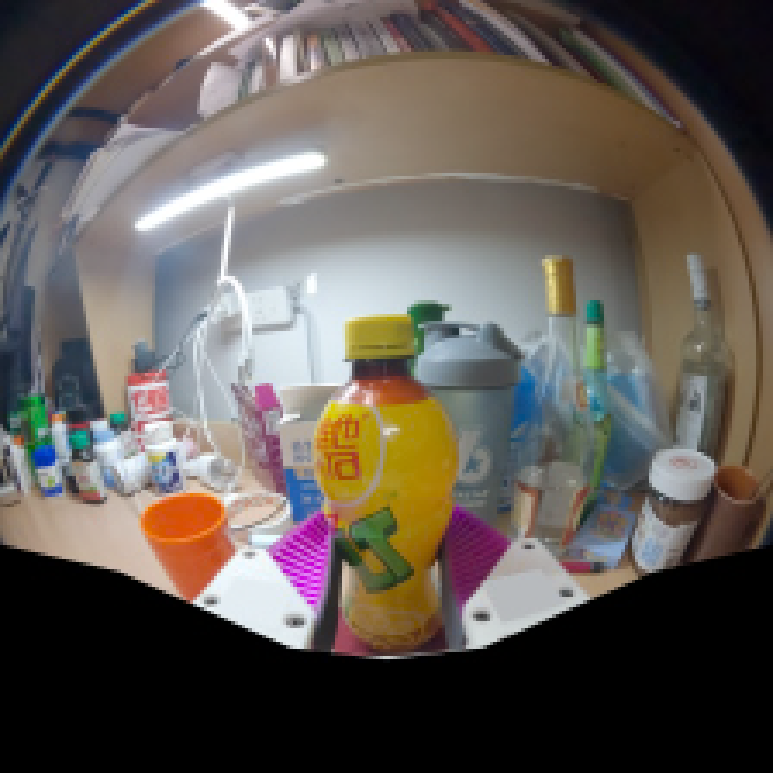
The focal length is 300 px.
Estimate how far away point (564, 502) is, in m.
0.213
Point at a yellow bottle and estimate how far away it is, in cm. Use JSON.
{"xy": [384, 450], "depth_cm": 8.8}
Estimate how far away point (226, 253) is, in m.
0.326
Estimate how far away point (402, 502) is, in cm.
9.0
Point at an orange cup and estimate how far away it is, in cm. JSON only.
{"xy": [208, 550], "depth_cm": 15.6}
